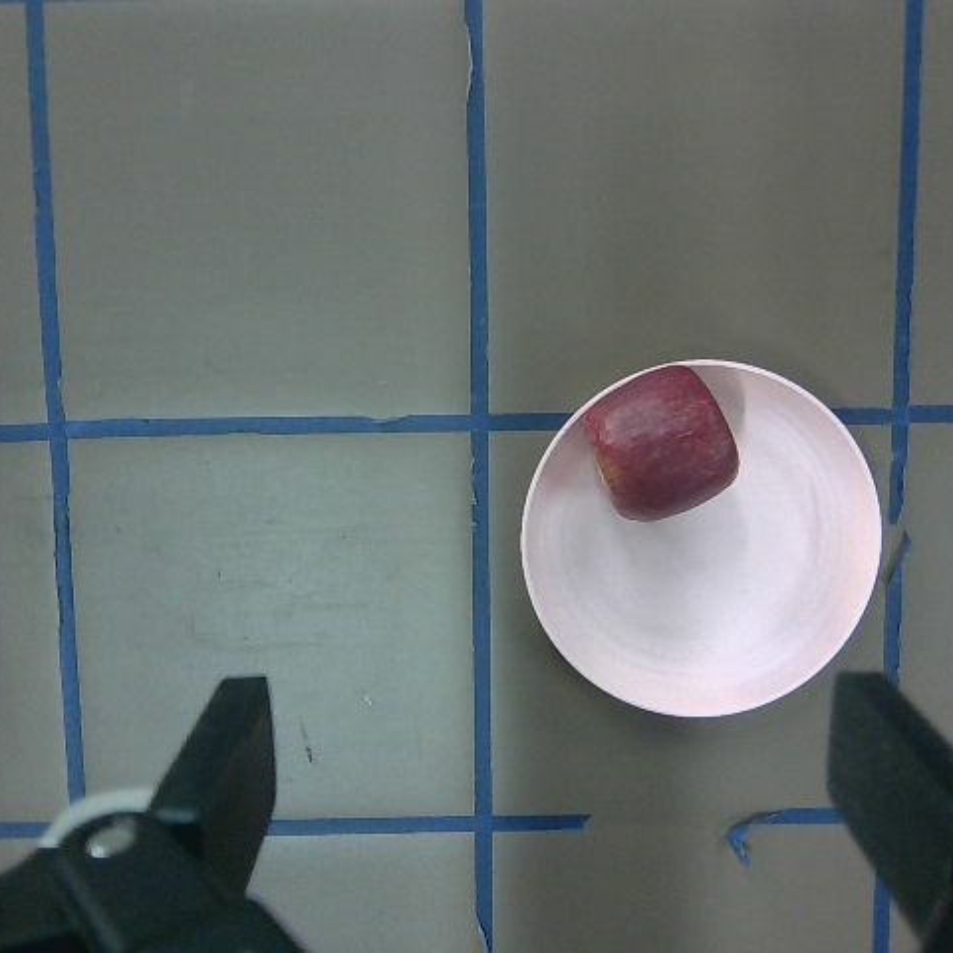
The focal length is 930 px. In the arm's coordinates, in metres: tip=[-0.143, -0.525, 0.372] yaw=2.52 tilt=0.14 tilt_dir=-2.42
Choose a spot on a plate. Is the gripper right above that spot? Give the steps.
Plate: at (707, 616)
Where the gripper would land: (499, 494)
Offset right in the image ≈ 0.119 m
Offset up in the image ≈ -0.072 m
Image right, in the arm's axes = (cos(yaw), sin(yaw)) = (cos(2.52), sin(2.52)) = (-0.813, 0.582)
Image up, in the arm's axes = (-sin(yaw), cos(yaw)) = (-0.582, -0.813)
Move = offset right · image right + offset up · image up = 0.119 · (-0.813, 0.582) + (-0.072) · (-0.582, -0.813) = (-0.055, 0.128) m
Target = tip + move = (-0.143, -0.525) + (-0.055, 0.128) = (-0.198, -0.397) m
Distance to move = √((-0.055)² + 0.128²) = 0.139 m
Lined up (within 0.02 m)? 0.139 ≥ 0.02, so no
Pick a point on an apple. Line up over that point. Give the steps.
Apple: at (666, 441)
Where the gripper would land: (499, 494)
Offset right in the image ≈ 0.081 m
Offset up in the image ≈ 0.032 m
Image right, in the arm's axes = (cos(yaw), sin(yaw)) = (cos(2.52), sin(2.52)) = (-0.813, 0.582)
Image up, in the arm's axes = (-sin(yaw), cos(yaw)) = (-0.582, -0.813)
Move = offset right · image right + offset up · image up = 0.081 · (-0.813, 0.582) + 0.032 · (-0.582, -0.813) = (-0.084, 0.021) m
Target = tip + move = (-0.143, -0.525) + (-0.084, 0.021) = (-0.227, -0.504) m
Distance to move = √((-0.084)² + 0.021²) = 0.087 m
Lined up to begin with (within 0.02 m)? 0.087 ≥ 0.02, so no
